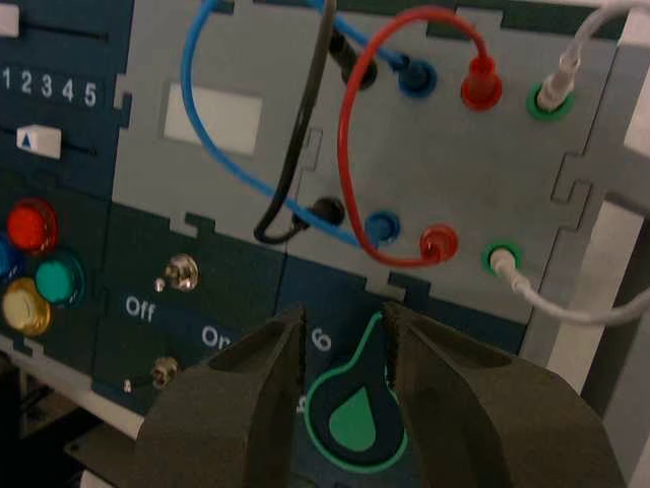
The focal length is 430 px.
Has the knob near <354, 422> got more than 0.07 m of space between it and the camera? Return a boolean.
True
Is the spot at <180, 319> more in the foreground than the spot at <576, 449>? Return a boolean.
False
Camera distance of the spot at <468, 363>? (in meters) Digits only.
0.091
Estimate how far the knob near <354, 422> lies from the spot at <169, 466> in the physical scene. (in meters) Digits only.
0.107
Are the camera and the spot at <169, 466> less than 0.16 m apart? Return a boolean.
True
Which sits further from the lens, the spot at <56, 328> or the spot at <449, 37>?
spot at <56, 328>
